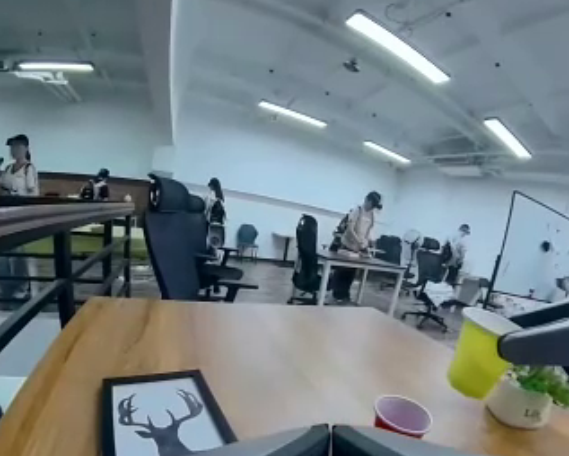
Tell me the distance between the camera and the surface at (203, 388). No need to be exact. Use a full sentence.
Answer:
The surface at (203, 388) appears at a camera distance of 1 foot.
how far is it the surface at (97, 298) to the surface at (517, 126)
No need to be exact. Use a full sentence.
Answer:
The 3D distance between the surface at (97, 298) and the surface at (517, 126) comes to 19 feet.
Determine whether the surface at (397, 99) is positioned farther from the camera than the surface at (476, 385). Write 1 for yes and 0 for no.
Answer:
1
Checking: how far is the surface at (517, 126) from my camera right now? No need to be exact. Use a full sentence.
Answer:
The depth of the surface at (517, 126) is 12 feet.
Ranking the surface at (97, 298) and the surface at (455, 271) by distance from the camera, which comes out farther? Use a full sentence.
Answer:
Between the surface at (97, 298) and the surface at (455, 271), the one lying at greater depth is the surface at (455, 271).
What's the distance to the surface at (463, 142) from the camera position? No need to be exact. Use a full sentence.
Answer:
In camera coordinates, the surface at (463, 142) has a depth of 17 feet.
How far apart, point to point, are the surface at (455, 271) and the surface at (476, 385)? No need to be exact. Use a full sentence.
Answer:
The segment joining the surface at (455, 271) and the surface at (476, 385) has a length of 16 feet.
Length of the straight line joining the surface at (203, 388) and the surface at (397, 99)? No need to be exact. Use a full sentence.
Answer:
Taking depth into account, the surface at (203, 388) and the surface at (397, 99) are 17 feet apart.
